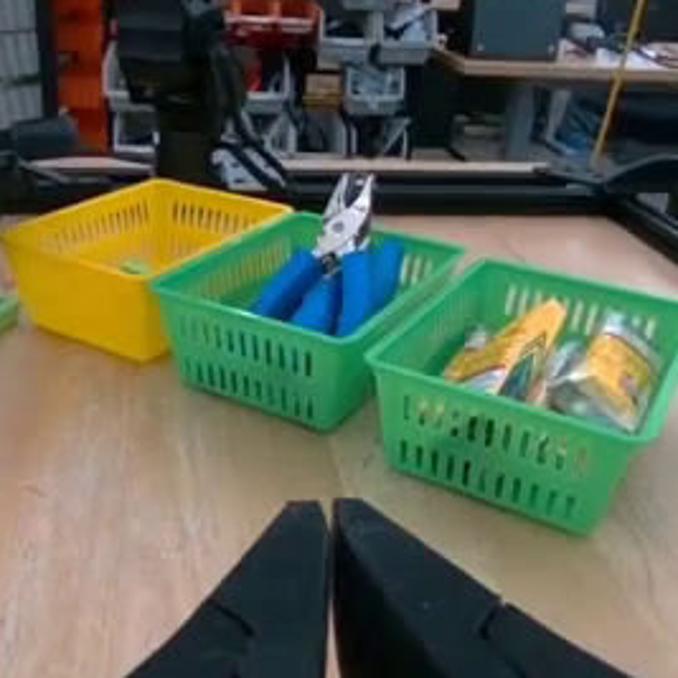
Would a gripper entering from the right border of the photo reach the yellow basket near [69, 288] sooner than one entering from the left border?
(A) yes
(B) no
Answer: B
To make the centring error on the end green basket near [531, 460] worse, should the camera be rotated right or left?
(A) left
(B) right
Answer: A
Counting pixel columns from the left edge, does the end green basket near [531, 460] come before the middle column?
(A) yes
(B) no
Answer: B
